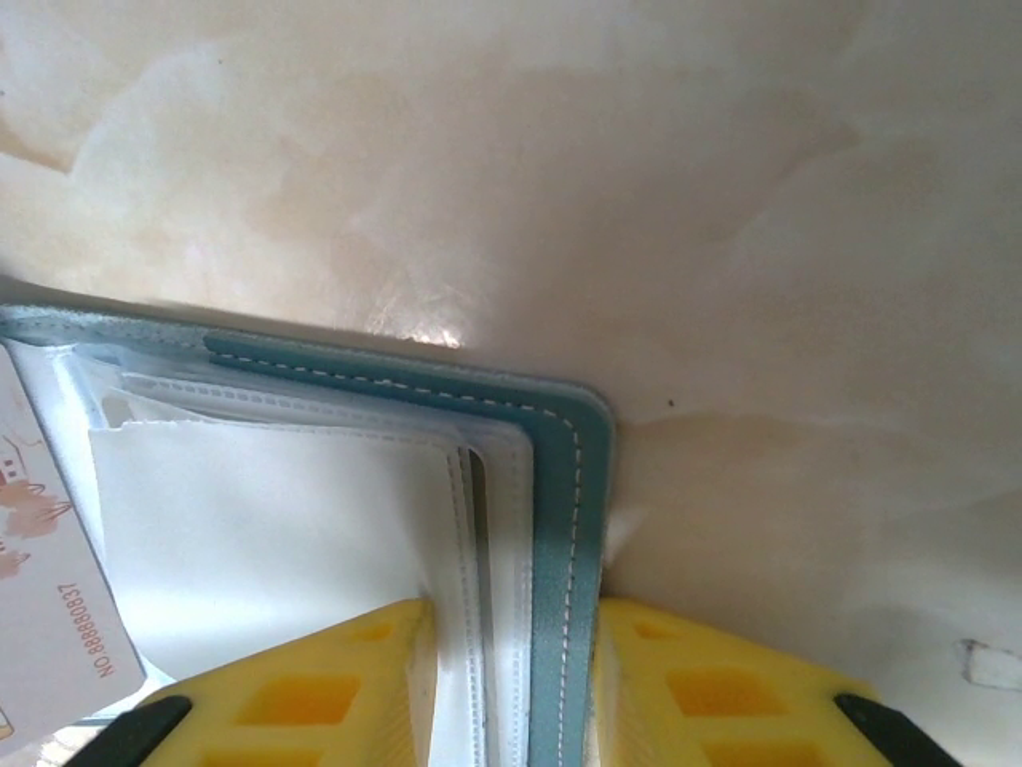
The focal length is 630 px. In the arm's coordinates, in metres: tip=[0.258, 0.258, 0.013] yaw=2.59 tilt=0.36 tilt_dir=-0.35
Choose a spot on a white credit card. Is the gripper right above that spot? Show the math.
White credit card: at (69, 662)
Going straight down, the gripper lands at: (515, 627)
Offset right in the image: about -0.086 m
Offset up in the image: about -0.027 m
Image right, in the arm's axes = (cos(yaw), sin(yaw)) = (cos(2.59), sin(2.59)) = (-0.852, 0.524)
Image up, in the arm's axes = (-sin(yaw), cos(yaw)) = (-0.524, -0.852)
Move = offset right * image right + offset up * image up = -0.086 * (-0.852, 0.524) + (-0.027) * (-0.524, -0.852) = (0.087, -0.022) m
New position = tip + move = (0.258, 0.258) + (0.087, -0.022) = (0.345, 0.236) m
Length of the move = sqrt(0.087^2 + (-0.022)^2) = 0.090 m
Lined up (within 0.02 m)? 0.090 >= 0.02, so no
